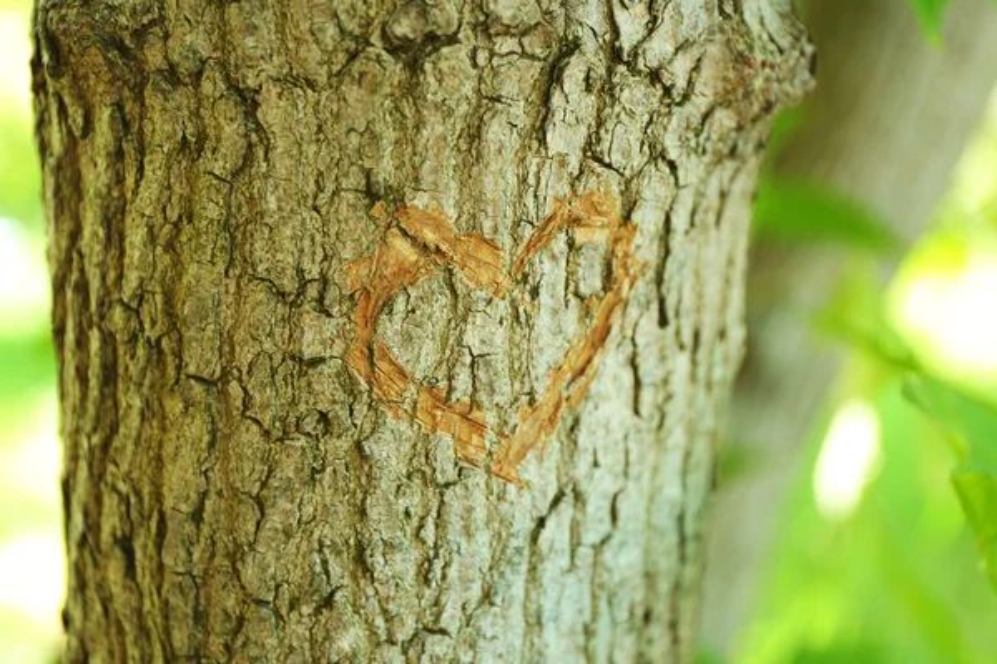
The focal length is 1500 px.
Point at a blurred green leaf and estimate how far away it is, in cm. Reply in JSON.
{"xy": [818, 216], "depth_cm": 68.0}
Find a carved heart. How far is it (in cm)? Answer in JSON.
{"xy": [482, 269], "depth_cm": 45.5}
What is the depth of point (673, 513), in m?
0.517
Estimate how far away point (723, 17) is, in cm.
46.1
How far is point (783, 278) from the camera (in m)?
0.763
